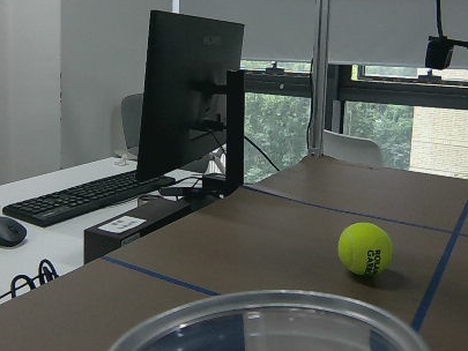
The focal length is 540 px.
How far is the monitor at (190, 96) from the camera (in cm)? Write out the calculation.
Real span ≈ 31.6 cm
Edges: (184, 166), (197, 16)
Apparent span = sqrt((197 - 184)^2 + (166 - 16)^2) = 151 px
Depth = focal length * real span / apparent span = 540 * 31.6 / 151 = 113.0 cm
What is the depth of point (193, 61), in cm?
112.2
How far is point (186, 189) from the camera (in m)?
1.196
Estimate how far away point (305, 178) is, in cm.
118.5
